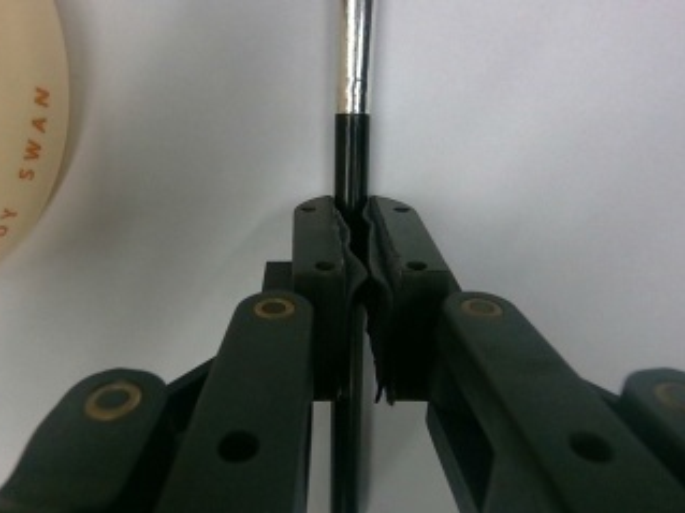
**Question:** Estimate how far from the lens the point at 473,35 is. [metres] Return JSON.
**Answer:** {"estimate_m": 0.096}

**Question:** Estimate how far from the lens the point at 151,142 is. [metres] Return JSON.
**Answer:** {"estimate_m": 0.101}

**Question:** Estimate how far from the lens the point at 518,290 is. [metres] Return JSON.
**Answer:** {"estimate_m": 0.107}

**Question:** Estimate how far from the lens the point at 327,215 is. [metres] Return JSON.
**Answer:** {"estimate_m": 0.089}

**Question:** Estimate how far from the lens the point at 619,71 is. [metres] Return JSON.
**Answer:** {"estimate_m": 0.097}

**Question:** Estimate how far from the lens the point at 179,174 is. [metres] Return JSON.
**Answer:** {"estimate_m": 0.103}

